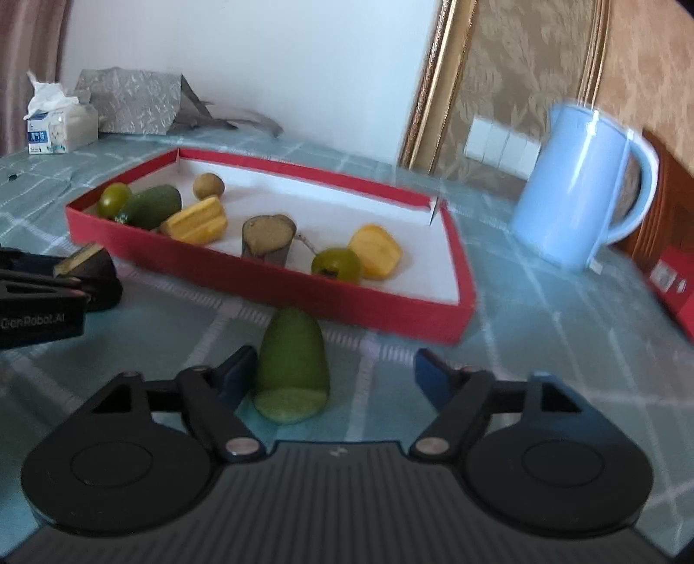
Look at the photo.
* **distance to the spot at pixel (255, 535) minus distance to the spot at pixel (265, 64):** -62.8 cm
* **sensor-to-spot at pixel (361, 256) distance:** 24.0 cm
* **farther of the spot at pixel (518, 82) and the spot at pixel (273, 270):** The spot at pixel (518, 82)
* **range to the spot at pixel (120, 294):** 17.0 cm
